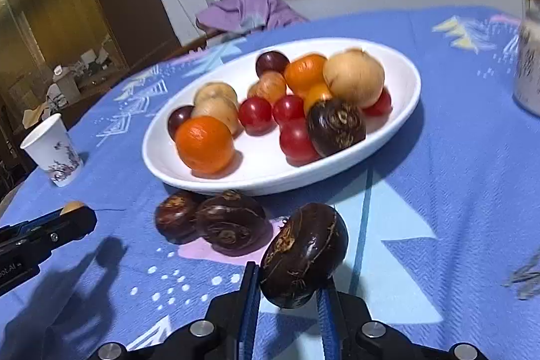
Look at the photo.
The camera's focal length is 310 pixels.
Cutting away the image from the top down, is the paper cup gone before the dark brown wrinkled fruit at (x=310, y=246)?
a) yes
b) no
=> a) yes
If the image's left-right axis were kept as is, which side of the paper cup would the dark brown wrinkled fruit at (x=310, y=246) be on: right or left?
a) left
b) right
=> b) right
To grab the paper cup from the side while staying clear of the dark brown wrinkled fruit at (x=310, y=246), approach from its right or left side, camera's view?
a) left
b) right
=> a) left
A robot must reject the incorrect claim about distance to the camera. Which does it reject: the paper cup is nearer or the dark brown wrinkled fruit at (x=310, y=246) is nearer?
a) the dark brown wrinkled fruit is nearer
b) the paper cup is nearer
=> b) the paper cup is nearer
